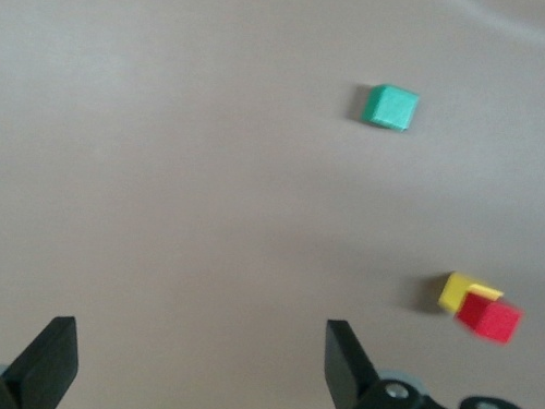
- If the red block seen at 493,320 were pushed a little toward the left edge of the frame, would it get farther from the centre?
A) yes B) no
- B)
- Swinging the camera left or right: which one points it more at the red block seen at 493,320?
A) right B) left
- A)
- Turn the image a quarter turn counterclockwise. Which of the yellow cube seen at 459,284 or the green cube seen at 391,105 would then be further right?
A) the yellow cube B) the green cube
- A)
